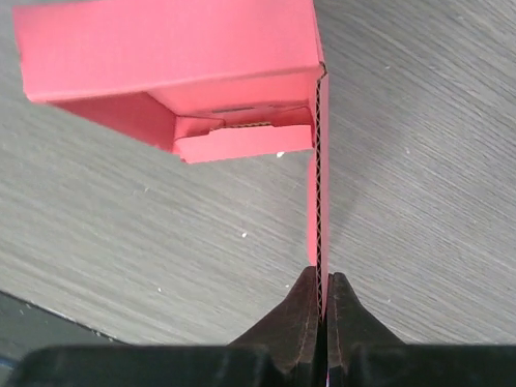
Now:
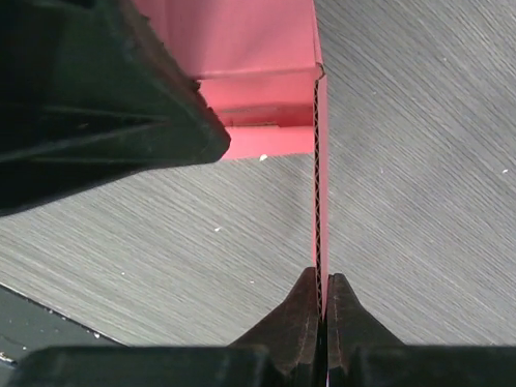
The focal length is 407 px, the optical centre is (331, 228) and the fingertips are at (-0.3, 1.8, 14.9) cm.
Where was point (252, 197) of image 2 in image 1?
[276, 197]
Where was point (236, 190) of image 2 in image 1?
[259, 192]
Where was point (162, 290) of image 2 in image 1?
[199, 303]
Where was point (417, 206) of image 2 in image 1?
[452, 185]
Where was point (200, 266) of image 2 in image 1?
[233, 274]
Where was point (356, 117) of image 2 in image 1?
[372, 97]
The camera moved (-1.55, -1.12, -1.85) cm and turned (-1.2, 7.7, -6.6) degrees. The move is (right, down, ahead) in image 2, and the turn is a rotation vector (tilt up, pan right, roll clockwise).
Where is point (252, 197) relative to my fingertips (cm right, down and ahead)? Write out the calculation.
In image 1: (276, 197)
Lens distortion: small
With the camera's turn undone = (276, 197) rotated by (1.2, -7.7, 6.6) degrees = (223, 178)
Disparity in x = 223 − 252 = -29 px
Pixels from centre = 223 − 331 = -108 px
Depth = (focal length × move right − pixels from centre × move ahead) ÷ disparity = (407 × (-1.55) − (-108) × (-1.85)) ÷ (-29) = (-630.85 − 199.8) ÷ (-29) = -830.65 ÷ (-29) = 28.6 cm
Right of the camera = (x − centre x) × depth ÷ focal length = (252 − 331) × 28.6 ÷ 407 = -5.6 cm
Down from the camera = (y − centre y) × depth ÷ focal length = (197 − 228) × 28.6 ÷ 407 = -2.2 cm
From the fingertips = (right, down, depth) − fingertips = (-5.6, -2.2, 28.6) − (-0.3, 1.8, 14.9) = (-5.3, -4.0, 13.7) cm
Between the fingers? no
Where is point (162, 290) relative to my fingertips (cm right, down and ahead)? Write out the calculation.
In image 1: (199, 303)
Lens distortion: small
With the camera's turn undone = (199, 303) rotated by (1.2, -7.7, 6.6) degrees = (128, 278)
Disparity in x = 128 − 162 = -34 px
Pixels from centre = 128 − 331 = -203 px
Depth = (focal length × move right − pixels from centre × move ahead) ÷ disparity = (407 × (-1.55) − (-203) × (-1.85)) ÷ (-34) = (-630.85 − 375.55) ÷ (-34) = -1006.4 ÷ (-34) = 29.6 cm
Right of the camera = (x − centre x) × depth ÷ focal length = (162 − 331) × 29.6 ÷ 407 = -12.3 cm
Down from the camera = (y − centre y) × depth ÷ focal length = (290 − 228) × 29.6 ÷ 407 = 4.5 cm
From the fingertips = (right, down, depth) − fingertips = (-12.3, 4.5, 29.6) − (-0.3, 1.8, 14.9) = (-12.0, 2.7, 14.7) cm
Between the fingers? no
